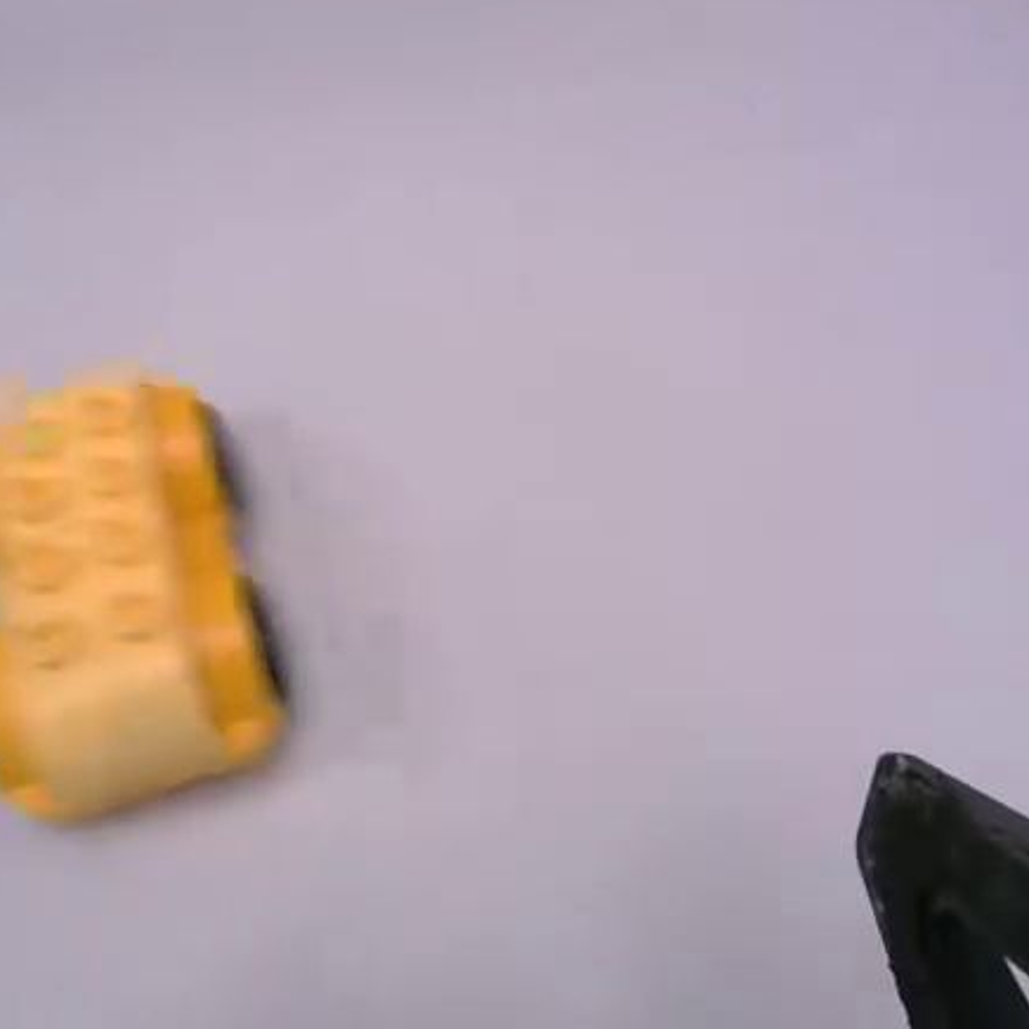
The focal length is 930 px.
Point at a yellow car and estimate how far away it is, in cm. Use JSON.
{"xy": [123, 680], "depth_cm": 17.0}
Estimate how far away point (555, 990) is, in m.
0.17
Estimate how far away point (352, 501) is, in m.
0.23
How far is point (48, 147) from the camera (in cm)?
29.8
